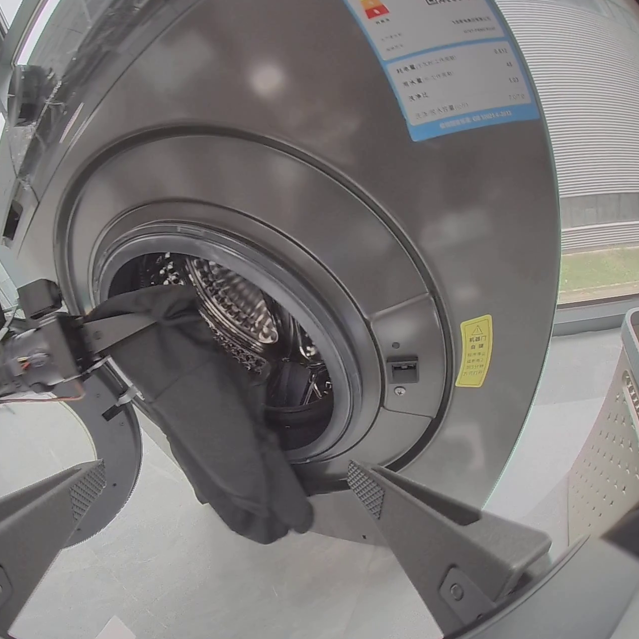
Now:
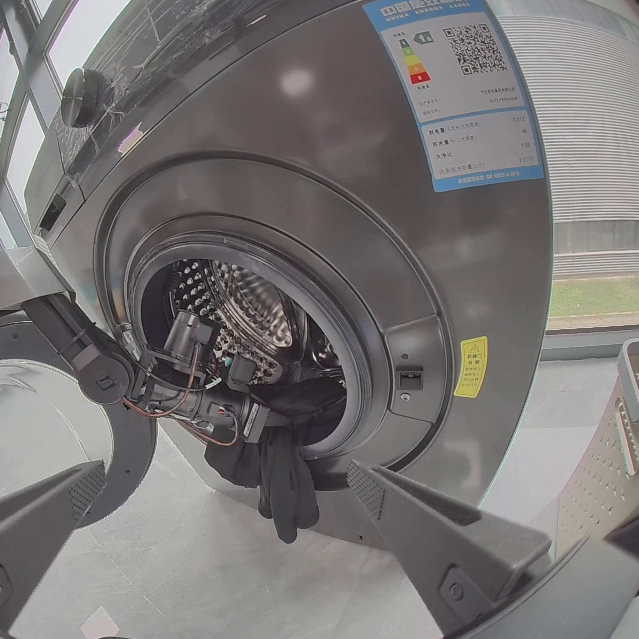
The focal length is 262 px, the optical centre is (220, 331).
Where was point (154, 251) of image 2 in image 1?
[111, 248]
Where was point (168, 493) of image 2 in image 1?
[163, 502]
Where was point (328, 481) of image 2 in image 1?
[326, 483]
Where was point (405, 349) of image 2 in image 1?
[396, 336]
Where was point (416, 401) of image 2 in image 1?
[412, 395]
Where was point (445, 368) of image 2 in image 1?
[444, 356]
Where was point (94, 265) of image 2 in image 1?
[57, 270]
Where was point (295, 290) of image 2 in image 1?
[262, 278]
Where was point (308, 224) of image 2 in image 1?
[269, 199]
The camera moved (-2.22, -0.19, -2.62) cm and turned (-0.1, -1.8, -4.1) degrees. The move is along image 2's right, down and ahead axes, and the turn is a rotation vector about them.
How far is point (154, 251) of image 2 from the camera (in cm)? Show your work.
Match in image 1: (111, 248)
Lens distortion: too large to triangulate
Estimated depth ≈ 26.3 cm
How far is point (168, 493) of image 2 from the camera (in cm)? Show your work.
Match in image 1: (163, 502)
Lens distortion: too large to triangulate
Estimated depth ≈ 71.9 cm
